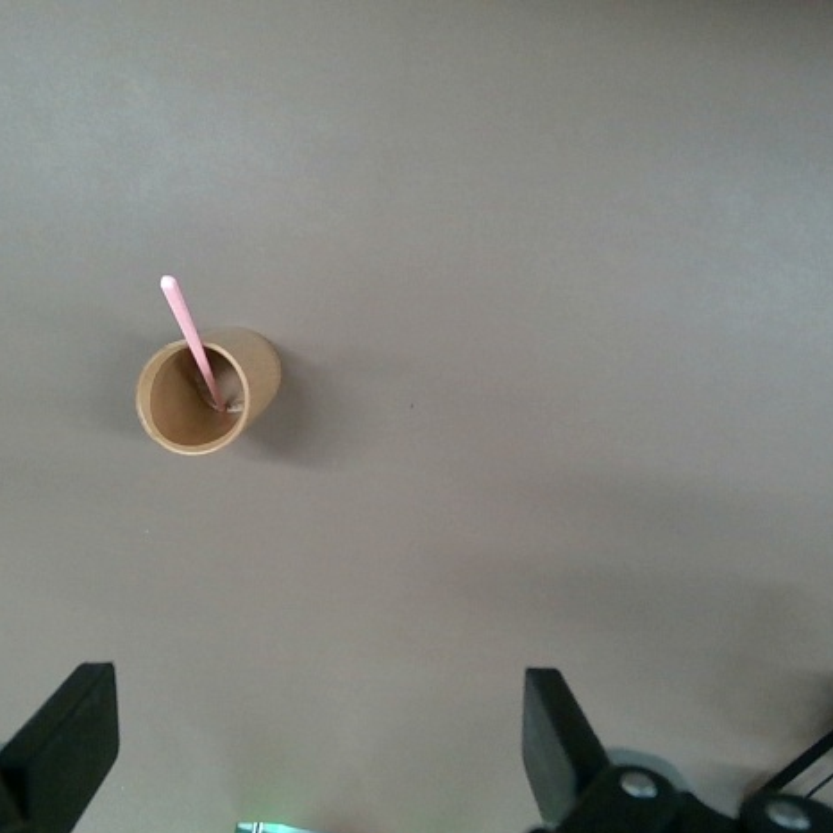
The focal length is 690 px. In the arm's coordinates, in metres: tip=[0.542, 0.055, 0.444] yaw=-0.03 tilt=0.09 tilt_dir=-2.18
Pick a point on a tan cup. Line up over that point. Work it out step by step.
Tan cup: at (179, 415)
Going straight down, the gripper lands at: (380, 402)
Gap right in the image ≈ -0.144 m
Gap up in the image ≈ 0.006 m
Image right, in the arm's axes = (cos(yaw), sin(yaw)) = (cos(-0.03), sin(-0.03)) = (1.000, -0.030)
Image up, in the arm's axes = (-sin(yaw), cos(yaw)) = (0.030, 1.000)
Move = gap right * image right + gap up * image up = -0.144 * (1.000, -0.030) + 0.006 * (0.030, 1.000) = (-0.144, 0.010) m
Target = tip + move = (0.542, 0.055) + (-0.144, 0.010) = (0.398, 0.065) m
Length of the move = sqrt((-0.144)^2 + 0.010^2) = 0.144 m
Lined up before moving (within 0.02 m)? 0.144 >= 0.02, so no
